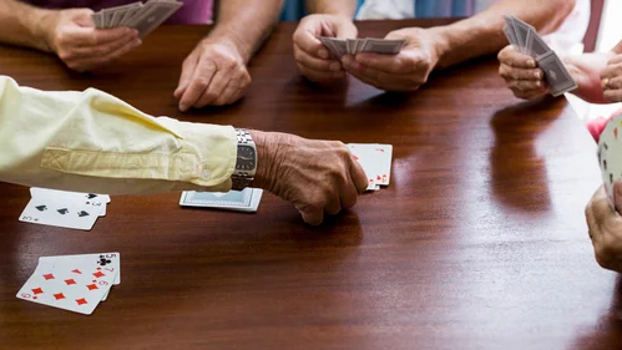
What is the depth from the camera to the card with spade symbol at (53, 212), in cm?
133.2
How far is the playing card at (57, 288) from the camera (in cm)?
116.3
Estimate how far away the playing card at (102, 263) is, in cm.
121.4
